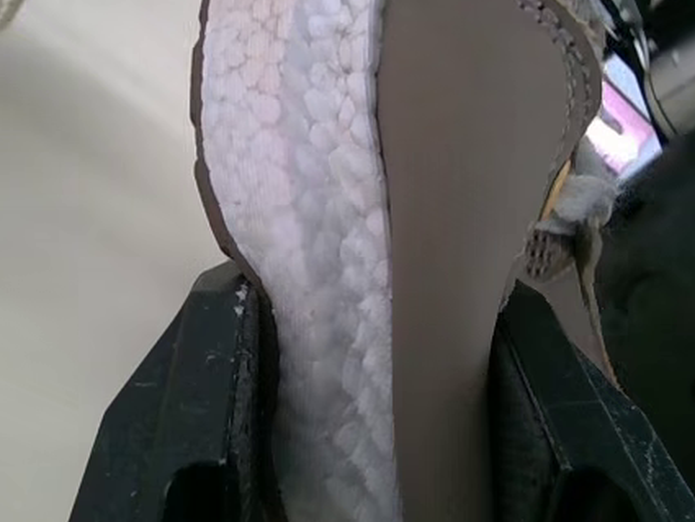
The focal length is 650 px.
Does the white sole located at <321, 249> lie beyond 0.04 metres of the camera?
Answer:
yes
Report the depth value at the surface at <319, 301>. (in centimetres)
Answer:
The camera is 7.1 centimetres from the surface at <319, 301>.
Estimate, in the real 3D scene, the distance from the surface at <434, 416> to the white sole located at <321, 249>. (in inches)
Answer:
0.8 inches
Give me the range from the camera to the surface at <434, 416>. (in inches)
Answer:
That's 2.7 inches.
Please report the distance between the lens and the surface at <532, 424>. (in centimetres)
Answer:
Close to 6.5 centimetres.
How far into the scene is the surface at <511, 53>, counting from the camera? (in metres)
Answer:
0.081 metres.
